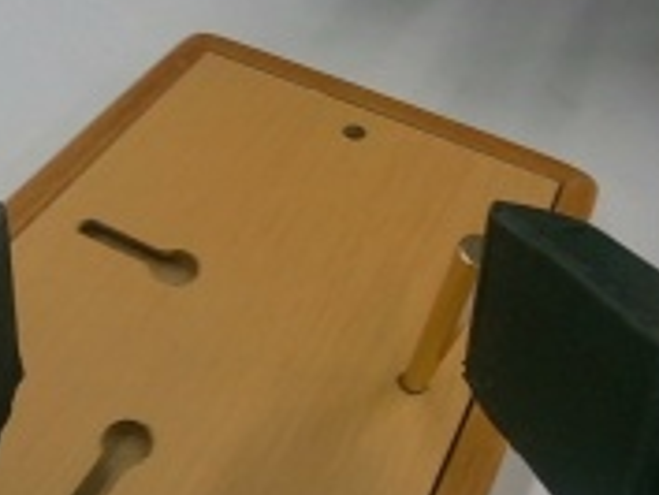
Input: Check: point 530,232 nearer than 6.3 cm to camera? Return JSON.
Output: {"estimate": false}
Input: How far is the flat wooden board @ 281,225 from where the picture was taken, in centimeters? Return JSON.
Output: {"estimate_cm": 20.6}
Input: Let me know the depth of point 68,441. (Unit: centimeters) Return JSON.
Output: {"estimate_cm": 15.7}
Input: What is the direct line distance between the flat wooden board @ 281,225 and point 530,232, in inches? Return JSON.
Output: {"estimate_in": 4.3}
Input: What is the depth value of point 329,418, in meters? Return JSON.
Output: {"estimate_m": 0.173}
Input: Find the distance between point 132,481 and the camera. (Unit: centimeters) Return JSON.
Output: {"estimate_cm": 15.5}
